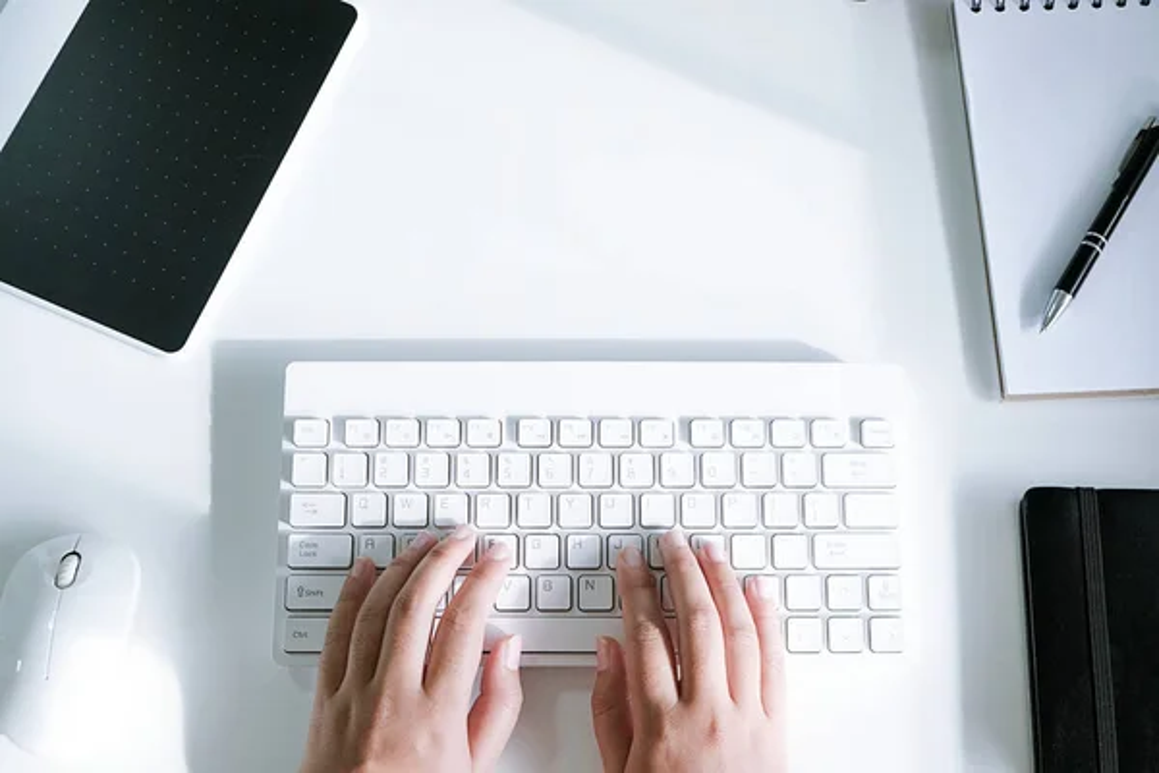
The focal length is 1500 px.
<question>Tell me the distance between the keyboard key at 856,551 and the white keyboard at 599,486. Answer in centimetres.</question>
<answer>about 12.2 cm</answer>
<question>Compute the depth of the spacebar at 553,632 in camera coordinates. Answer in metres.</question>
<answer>about 0.689 m</answer>
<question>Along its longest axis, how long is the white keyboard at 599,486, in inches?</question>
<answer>about 11.2 in</answer>
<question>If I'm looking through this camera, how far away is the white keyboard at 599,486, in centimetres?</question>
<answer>about 70.0 cm</answer>
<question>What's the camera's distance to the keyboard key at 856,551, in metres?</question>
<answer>about 0.693 m</answer>
